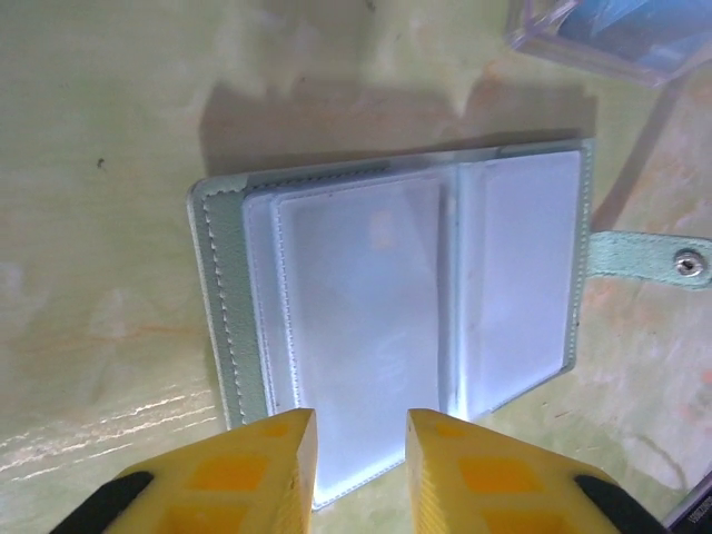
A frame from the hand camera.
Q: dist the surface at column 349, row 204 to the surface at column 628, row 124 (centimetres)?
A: 15.5 cm
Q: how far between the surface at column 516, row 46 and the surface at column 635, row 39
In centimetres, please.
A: 5.1 cm
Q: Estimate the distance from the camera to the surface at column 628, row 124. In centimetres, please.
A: 19.5 cm
